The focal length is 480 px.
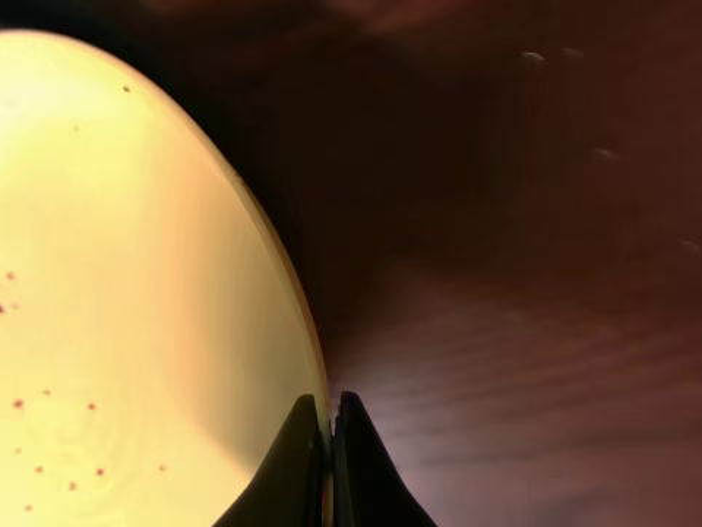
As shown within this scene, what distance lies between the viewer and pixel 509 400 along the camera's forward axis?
169 millimetres

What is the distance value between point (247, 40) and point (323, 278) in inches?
3.78

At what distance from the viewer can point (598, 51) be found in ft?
0.531

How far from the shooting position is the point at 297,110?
0.177m

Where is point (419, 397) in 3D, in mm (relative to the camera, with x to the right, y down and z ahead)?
(24, 48, 173)

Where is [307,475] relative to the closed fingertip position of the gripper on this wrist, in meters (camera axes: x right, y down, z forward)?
(0.000, -0.006, -0.030)

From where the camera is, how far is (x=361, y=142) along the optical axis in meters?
0.174

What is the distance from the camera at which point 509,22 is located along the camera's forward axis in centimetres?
16.5

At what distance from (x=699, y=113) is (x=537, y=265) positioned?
6.9 centimetres

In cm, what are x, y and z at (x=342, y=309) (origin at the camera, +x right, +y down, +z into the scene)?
(-0.3, 1.7, 17.6)

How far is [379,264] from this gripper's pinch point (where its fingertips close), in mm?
88

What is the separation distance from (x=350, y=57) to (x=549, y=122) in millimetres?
73

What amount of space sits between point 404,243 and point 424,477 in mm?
85

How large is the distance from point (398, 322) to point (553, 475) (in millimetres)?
74

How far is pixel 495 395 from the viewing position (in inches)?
6.67

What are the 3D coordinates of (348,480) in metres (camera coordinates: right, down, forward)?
(0.000, 0.029, 0.063)

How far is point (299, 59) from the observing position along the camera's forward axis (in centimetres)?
17.6

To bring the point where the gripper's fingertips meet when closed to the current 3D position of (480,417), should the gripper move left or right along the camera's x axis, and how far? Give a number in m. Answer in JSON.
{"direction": "right", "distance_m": 0.052}

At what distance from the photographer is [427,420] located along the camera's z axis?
17.3 centimetres

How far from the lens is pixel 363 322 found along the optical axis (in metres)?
0.175

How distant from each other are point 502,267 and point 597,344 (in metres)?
0.040

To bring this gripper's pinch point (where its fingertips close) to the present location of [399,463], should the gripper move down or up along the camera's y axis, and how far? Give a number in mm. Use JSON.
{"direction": "down", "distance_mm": 39}
